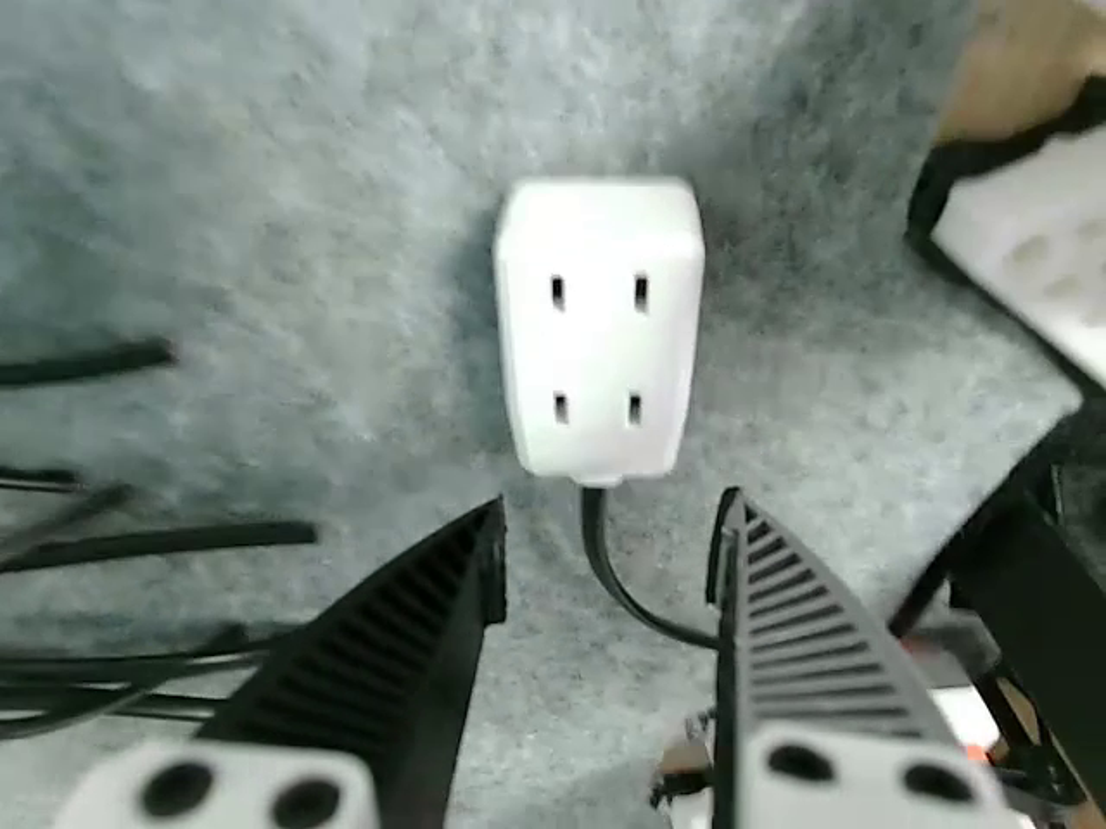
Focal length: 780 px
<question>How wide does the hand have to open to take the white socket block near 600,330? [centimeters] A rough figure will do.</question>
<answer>3</answer>
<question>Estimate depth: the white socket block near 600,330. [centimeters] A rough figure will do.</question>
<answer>12</answer>
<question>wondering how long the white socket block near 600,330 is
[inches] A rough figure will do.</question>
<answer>2</answer>
